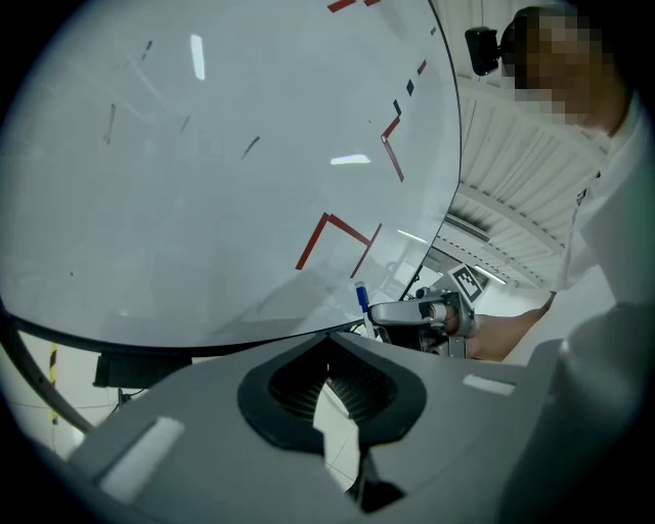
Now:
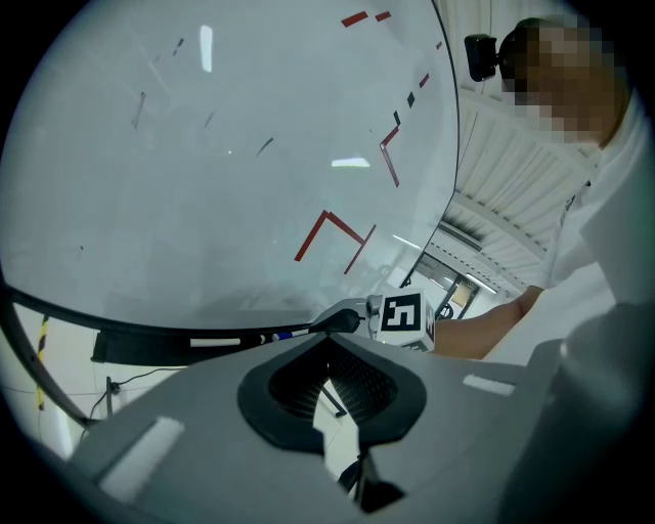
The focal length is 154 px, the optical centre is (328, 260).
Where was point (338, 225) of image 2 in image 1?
[341, 227]
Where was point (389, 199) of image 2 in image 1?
[394, 195]
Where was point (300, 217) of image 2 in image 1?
[300, 222]
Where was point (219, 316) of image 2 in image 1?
[223, 330]
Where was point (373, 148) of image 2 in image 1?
[373, 143]
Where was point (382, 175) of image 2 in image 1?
[384, 170]
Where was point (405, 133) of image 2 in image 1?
[407, 124]
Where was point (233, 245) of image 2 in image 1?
[230, 257]
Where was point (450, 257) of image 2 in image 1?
[458, 249]
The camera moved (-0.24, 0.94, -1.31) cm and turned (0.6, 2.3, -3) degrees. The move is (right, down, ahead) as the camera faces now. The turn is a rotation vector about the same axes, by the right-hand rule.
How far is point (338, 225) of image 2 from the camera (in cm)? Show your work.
Match in image 1: (341, 227)
Lens distortion: small
With the camera's turn undone = (341, 227) rotated by (-0.6, -2.3, 3) degrees = (336, 229)
Disparity in y = 229 - 225 = 4 px, too small to triangulate
Depth ≈ 23.7 cm
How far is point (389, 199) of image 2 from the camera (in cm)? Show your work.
Match in image 1: (394, 195)
Lens distortion: small
With the camera's turn undone = (394, 195) rotated by (-0.6, -2.3, 3) degrees = (390, 201)
Disparity in y = 201 - 199 = 2 px, too small to triangulate
Depth ≈ 29.8 cm
